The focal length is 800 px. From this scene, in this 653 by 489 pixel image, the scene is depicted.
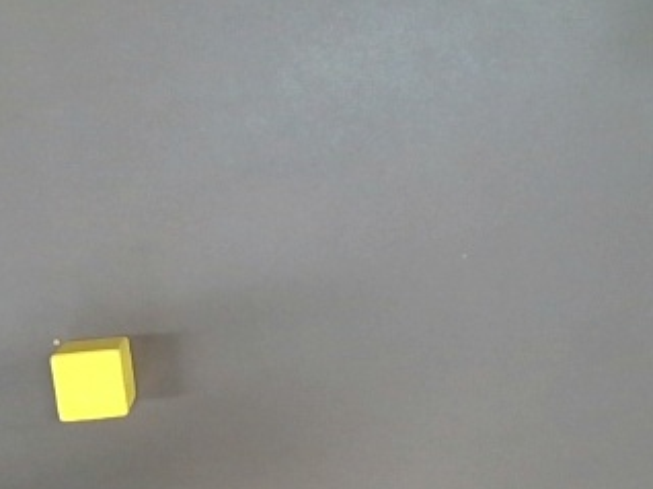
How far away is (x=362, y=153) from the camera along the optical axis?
581 mm

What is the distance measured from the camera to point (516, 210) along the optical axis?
0.592 m

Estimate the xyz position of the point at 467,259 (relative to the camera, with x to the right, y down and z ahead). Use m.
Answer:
(0.102, 0.013, 0.593)

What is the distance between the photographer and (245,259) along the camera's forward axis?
584mm

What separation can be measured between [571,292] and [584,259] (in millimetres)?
25

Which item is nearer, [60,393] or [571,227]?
[60,393]

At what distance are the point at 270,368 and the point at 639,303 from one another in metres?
0.278

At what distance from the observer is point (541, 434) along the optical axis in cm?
61.0

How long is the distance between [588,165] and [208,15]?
289 millimetres

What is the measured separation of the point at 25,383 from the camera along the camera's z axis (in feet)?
1.914

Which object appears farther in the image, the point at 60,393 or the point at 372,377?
the point at 372,377

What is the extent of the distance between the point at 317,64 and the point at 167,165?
5.01 inches

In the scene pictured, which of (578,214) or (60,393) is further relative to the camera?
(578,214)

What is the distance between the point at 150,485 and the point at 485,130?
1.198ft

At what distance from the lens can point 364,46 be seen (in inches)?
22.60

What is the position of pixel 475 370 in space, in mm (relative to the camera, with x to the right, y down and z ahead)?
(111, 96, 602)

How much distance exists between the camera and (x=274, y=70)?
1.877 ft

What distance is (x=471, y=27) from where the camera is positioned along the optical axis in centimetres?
57.7

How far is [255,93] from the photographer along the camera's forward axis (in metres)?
0.573

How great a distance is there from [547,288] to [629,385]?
10.0 centimetres

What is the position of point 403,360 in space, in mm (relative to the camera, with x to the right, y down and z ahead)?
(57, 88, 598)
